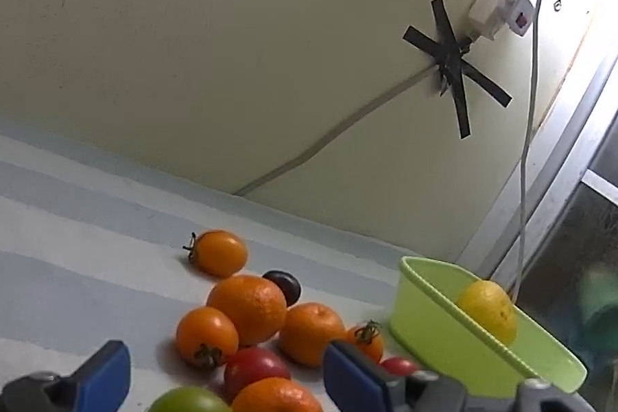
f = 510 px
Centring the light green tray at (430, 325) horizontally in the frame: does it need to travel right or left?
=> left
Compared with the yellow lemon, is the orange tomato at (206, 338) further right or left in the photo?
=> left
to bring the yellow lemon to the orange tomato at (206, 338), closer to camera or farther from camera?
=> closer
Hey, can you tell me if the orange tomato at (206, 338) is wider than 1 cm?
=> Yes
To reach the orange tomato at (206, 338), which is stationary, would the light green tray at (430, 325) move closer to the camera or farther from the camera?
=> closer
